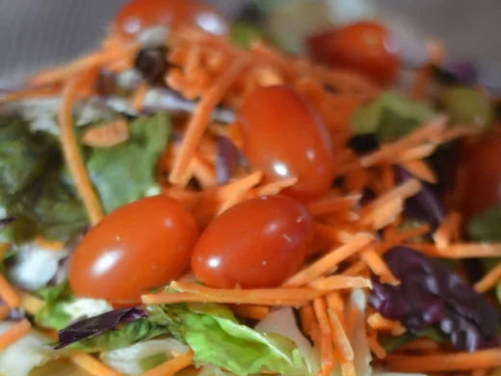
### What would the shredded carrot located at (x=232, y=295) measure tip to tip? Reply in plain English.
Looks like 1.5 inches.

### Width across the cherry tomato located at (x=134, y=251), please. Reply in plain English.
It's about 0.7 inches across.

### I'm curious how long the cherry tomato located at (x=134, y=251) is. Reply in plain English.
Best guess, 1.2 inches.

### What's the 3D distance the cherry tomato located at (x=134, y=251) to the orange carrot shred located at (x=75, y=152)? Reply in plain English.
Estimated: 1.5 inches.

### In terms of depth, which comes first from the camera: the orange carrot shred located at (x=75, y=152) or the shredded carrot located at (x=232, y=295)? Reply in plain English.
The shredded carrot is the nearer one.

